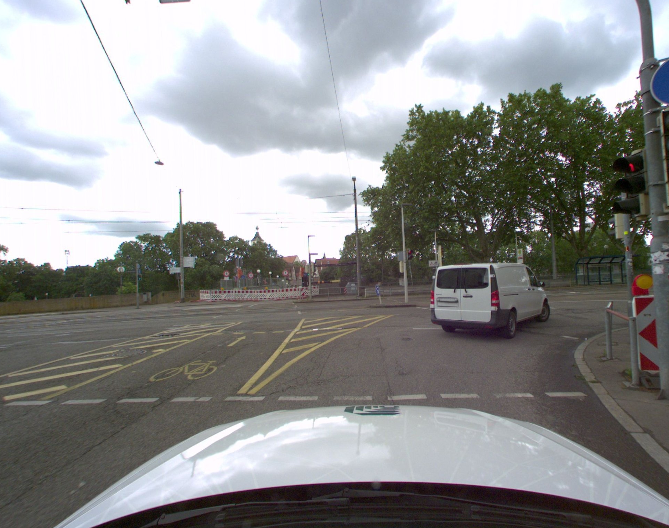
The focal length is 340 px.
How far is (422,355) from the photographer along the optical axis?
6405 mm

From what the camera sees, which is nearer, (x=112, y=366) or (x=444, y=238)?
(x=112, y=366)

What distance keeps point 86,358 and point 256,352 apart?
3.61 metres

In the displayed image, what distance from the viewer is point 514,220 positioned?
33225mm

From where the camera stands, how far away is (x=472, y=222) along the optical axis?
39.5 meters

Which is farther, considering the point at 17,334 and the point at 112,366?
the point at 17,334

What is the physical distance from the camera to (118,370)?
6.28m

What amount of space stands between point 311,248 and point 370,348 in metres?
25.3

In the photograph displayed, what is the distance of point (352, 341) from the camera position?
26.6 ft

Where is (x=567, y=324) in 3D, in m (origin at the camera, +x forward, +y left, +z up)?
(9.50, -7.15, -1.82)

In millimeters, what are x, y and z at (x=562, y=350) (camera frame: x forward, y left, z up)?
(6458, -4765, -1786)

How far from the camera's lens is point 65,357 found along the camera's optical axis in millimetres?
7942

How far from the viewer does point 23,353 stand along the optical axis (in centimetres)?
916

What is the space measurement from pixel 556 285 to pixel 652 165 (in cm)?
2975

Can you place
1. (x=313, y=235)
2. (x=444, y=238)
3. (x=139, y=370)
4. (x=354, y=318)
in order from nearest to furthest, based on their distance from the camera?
(x=139, y=370) < (x=354, y=318) < (x=313, y=235) < (x=444, y=238)

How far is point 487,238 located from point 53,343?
111 feet

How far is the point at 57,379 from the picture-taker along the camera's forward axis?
19.4 feet

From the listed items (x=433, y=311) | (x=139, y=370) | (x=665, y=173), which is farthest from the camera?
(x=433, y=311)

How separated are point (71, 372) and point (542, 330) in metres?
10.7

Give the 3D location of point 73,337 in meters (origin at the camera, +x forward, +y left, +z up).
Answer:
(12.19, 8.71, -2.48)

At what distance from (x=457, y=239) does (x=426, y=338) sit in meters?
31.4

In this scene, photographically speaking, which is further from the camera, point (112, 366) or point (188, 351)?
point (188, 351)

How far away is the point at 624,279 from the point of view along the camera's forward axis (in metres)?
28.7
